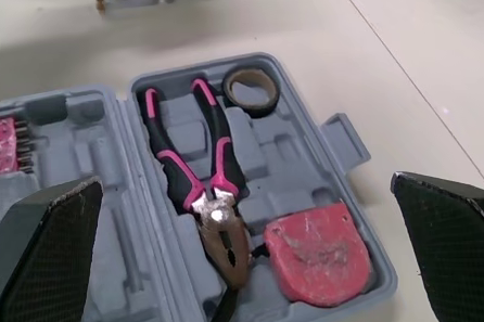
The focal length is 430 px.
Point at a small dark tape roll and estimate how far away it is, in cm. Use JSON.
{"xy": [247, 89], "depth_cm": 32.9}
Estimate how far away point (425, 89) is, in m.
0.353
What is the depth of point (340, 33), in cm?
38.2
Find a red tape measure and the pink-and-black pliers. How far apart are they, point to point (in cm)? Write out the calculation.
Red tape measure: at (318, 257), depth ≈ 24.7 cm
Pink-and-black pliers: at (225, 167), depth ≈ 27.9 cm
Difference across the image ≈ 7.4 cm
Depth difference = 27.9 - 24.7 = 3.2 cm
Distance = √(difference across the image² + depth difference²) = √(7.4² + 3.2²) = 8.1 cm
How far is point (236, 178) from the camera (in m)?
0.277
